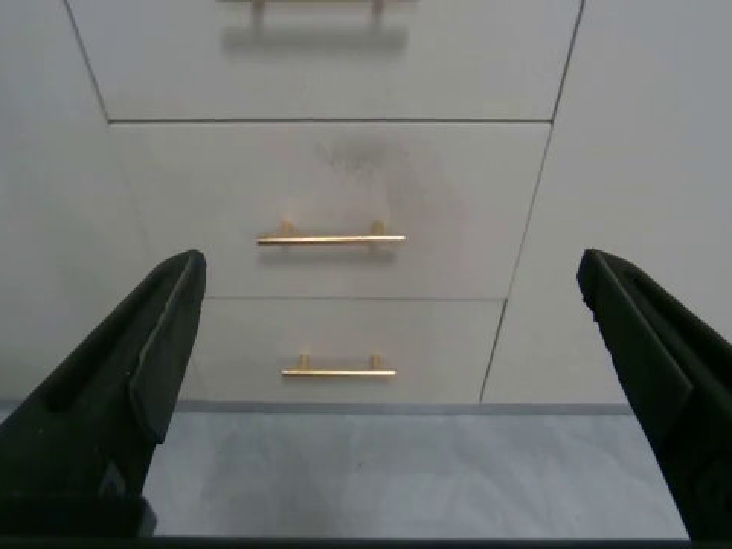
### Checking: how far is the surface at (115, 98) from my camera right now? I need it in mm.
That's 413mm.

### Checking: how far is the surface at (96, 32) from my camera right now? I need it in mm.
That's 378mm.

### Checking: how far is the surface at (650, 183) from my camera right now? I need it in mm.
That's 465mm.

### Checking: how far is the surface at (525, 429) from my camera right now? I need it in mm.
That's 776mm.

